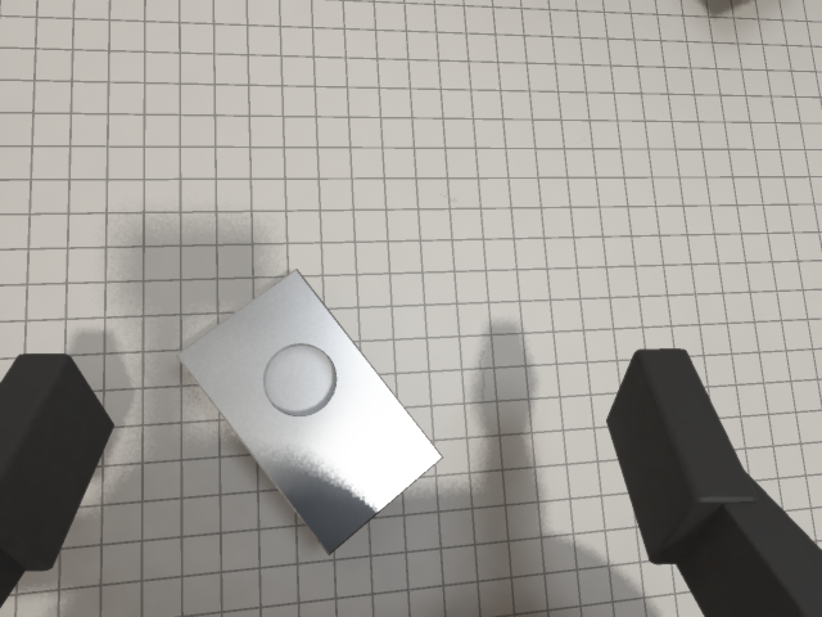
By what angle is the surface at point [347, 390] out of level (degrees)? About 0 degrees
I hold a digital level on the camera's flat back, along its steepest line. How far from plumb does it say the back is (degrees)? About 78 degrees
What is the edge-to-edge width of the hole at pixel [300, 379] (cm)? About 2 centimetres
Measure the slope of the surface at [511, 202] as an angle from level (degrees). About 0 degrees
